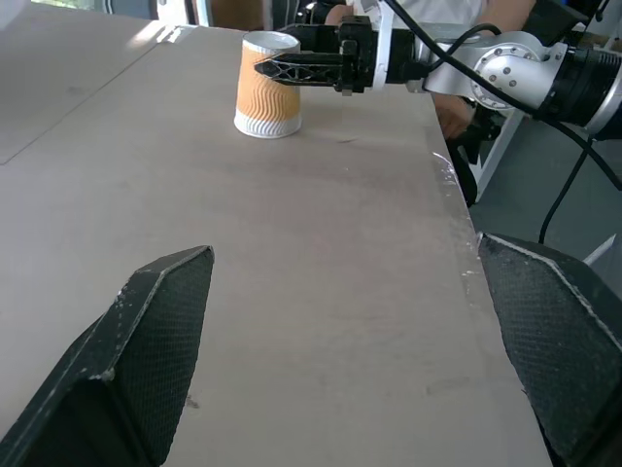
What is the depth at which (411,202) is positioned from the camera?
0.34 meters

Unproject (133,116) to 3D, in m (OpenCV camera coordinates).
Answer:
(-0.181, -0.121, 0.387)

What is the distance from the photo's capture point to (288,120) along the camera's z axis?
382 millimetres

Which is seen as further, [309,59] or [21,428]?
[309,59]

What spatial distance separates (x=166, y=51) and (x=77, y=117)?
211mm

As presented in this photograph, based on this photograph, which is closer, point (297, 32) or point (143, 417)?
point (143, 417)

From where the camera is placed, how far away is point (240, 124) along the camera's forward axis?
1.259 ft

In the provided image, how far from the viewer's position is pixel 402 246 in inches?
11.72

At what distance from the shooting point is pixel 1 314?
21.2 cm

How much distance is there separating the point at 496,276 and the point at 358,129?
0.35 meters

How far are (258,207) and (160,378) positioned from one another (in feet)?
0.81

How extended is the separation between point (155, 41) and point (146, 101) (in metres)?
0.20

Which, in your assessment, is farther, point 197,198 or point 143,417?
point 197,198

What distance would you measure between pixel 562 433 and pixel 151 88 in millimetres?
483

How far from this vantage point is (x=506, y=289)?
8.8 cm

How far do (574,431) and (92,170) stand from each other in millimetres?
350

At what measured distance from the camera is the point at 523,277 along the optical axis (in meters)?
0.08

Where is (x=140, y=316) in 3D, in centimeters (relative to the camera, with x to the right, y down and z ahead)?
(-2.9, 1.4, 6.4)

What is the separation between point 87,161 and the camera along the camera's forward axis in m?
0.33

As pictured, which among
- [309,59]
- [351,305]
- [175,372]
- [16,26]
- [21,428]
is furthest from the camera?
[16,26]

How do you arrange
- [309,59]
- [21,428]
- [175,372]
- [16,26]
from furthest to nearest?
[16,26] > [309,59] > [175,372] > [21,428]

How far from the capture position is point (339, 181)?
0.35 metres

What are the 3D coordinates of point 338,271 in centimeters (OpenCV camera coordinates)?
(1.9, 2.6, 26.9)
